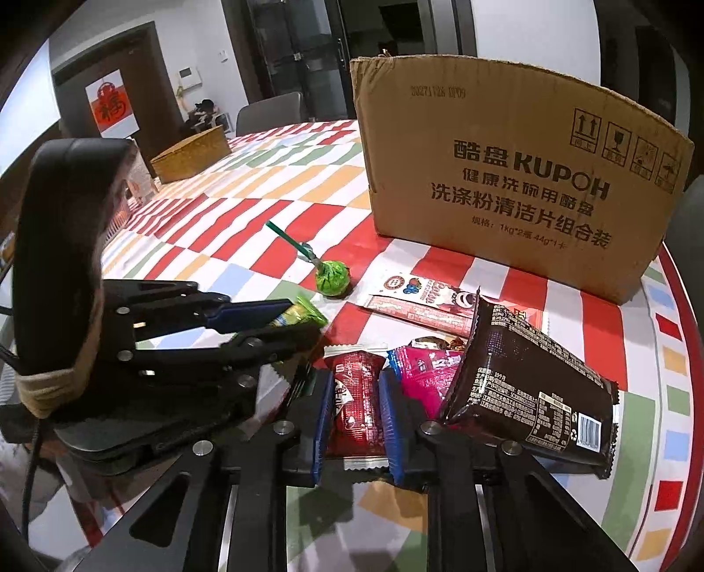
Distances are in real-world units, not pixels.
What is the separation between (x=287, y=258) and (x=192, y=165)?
0.56 m

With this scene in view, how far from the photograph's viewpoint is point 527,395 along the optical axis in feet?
0.30

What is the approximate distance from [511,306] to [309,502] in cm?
16.8

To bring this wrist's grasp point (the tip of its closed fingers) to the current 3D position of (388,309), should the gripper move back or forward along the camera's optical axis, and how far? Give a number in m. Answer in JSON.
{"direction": "forward", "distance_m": 0.044}

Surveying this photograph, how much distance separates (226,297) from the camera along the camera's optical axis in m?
0.15

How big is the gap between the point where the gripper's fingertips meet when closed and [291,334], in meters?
0.04

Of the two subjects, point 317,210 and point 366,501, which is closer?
point 366,501

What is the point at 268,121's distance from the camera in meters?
0.76

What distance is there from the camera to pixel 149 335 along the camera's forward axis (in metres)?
0.12

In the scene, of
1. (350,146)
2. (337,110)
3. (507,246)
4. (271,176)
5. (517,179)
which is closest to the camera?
(517,179)

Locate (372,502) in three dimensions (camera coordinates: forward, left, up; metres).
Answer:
(0.105, -0.008, -0.096)

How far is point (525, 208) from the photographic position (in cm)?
14.3

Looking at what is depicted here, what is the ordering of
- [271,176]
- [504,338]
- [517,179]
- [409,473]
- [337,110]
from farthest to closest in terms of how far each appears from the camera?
[337,110], [271,176], [517,179], [504,338], [409,473]

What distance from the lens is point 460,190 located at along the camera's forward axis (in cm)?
16.0

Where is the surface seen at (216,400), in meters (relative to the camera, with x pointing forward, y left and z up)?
(0.083, 0.049, -0.034)

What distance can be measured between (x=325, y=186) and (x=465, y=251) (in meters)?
0.20

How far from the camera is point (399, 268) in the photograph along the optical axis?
202mm

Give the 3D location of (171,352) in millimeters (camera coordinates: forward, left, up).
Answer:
(90, 74, -20)

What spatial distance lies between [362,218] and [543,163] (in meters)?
0.17

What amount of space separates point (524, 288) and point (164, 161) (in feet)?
2.79

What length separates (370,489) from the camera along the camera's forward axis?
11.0cm

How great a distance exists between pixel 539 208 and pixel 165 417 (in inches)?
8.46

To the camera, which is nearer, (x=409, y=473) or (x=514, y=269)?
(x=409, y=473)

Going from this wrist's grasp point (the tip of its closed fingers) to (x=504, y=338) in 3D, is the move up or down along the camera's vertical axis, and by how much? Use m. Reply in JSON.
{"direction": "up", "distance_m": 0.022}

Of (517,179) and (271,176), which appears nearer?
(517,179)

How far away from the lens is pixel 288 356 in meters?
0.13

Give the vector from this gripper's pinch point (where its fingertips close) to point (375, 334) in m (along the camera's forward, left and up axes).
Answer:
(0.039, -0.011, 0.017)
